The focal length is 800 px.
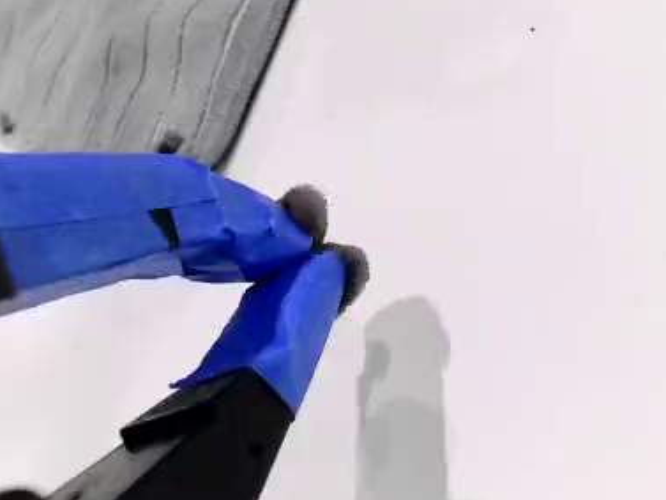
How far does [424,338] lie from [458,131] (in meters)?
0.045

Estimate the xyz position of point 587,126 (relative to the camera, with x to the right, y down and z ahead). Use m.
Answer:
(0.048, -0.023, 0.146)

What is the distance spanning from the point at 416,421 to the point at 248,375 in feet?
0.189

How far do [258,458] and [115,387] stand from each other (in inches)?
5.87

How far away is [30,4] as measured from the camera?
0.397 metres

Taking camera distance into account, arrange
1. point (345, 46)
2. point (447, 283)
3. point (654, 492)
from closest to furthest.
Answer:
point (654, 492)
point (447, 283)
point (345, 46)

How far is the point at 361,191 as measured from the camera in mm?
188

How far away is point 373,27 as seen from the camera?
20.0 cm

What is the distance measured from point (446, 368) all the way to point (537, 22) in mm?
73

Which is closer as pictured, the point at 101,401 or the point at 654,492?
the point at 654,492

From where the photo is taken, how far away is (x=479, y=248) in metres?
0.158

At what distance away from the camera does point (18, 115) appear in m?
0.372

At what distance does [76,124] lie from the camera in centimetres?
31.7

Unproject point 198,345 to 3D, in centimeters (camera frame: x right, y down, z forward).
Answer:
(-3.6, 2.5, 22.3)

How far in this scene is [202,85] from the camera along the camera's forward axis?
25.0cm

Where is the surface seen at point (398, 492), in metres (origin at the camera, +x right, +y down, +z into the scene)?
(0.013, 0.047, 0.160)

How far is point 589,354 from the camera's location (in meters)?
0.136

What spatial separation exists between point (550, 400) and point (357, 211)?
0.223ft

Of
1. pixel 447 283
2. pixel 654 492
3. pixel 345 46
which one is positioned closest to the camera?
pixel 654 492

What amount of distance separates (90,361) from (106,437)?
0.030 metres

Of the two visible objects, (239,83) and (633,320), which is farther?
(239,83)

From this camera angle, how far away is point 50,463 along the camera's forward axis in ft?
0.869

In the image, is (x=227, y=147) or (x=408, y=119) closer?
(x=408, y=119)
